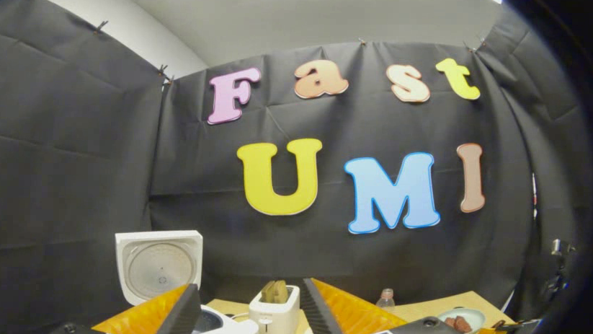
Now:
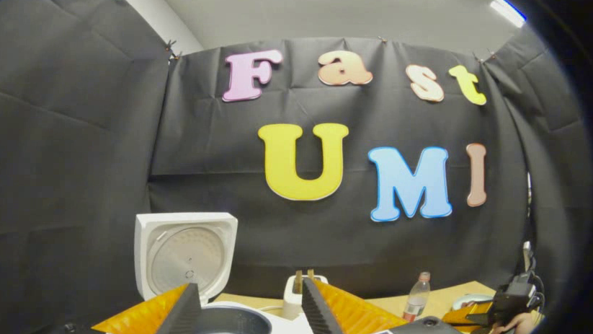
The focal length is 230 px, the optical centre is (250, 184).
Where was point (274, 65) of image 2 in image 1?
[252, 83]
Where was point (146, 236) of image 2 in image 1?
[121, 252]
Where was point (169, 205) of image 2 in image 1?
[168, 221]
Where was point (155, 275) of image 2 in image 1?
[135, 287]
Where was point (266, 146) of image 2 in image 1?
[245, 166]
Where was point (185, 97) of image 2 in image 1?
[177, 121]
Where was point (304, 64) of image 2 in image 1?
[282, 79]
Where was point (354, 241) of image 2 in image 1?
[333, 253]
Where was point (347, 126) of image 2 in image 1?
[321, 140]
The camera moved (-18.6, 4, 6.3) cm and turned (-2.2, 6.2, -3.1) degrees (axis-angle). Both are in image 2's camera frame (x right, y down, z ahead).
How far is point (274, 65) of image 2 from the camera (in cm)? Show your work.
Same point in image 1: (252, 83)
Lens distortion: too large to triangulate
Depth by eye ≈ 99.9 cm
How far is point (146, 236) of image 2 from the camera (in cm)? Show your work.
Same point in image 1: (121, 252)
Lens distortion: too large to triangulate
Depth by eye ≈ 39.5 cm
